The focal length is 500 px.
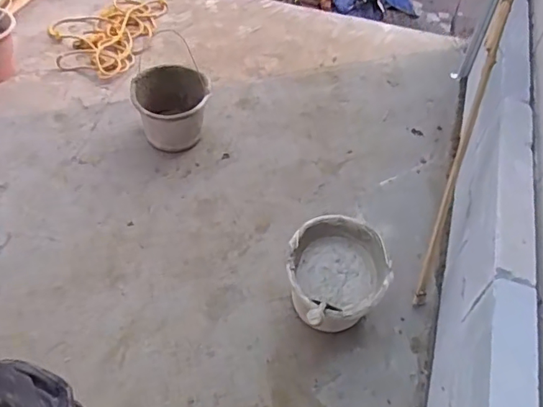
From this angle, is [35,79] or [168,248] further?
[35,79]

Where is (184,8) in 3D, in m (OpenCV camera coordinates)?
(-0.438, -0.977, 2.496)

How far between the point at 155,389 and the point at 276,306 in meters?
0.374

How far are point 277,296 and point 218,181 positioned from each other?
0.482 meters

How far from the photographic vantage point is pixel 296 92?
2034 millimetres

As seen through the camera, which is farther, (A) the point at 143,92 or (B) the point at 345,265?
(A) the point at 143,92

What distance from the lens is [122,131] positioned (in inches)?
70.77

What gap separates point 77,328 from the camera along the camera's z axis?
1.285 meters

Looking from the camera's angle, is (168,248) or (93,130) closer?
(168,248)

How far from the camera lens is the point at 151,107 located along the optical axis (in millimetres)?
1678

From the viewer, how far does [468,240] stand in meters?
1.230

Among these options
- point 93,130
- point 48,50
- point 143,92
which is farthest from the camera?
point 48,50

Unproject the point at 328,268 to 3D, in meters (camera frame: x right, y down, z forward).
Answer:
(0.146, 0.169, 1.283)

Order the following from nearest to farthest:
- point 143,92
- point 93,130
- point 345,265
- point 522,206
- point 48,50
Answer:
point 522,206
point 345,265
point 143,92
point 93,130
point 48,50

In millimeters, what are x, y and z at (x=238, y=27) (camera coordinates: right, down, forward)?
(-150, -811, 2294)

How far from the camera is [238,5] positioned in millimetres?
2415

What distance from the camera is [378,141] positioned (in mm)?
1858

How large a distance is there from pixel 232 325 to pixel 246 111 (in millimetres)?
911

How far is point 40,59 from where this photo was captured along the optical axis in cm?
209.0

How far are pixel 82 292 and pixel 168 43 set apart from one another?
1.221 m

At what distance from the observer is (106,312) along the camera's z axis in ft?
4.325

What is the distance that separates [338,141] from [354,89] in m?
0.357

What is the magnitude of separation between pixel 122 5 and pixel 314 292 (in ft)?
5.929
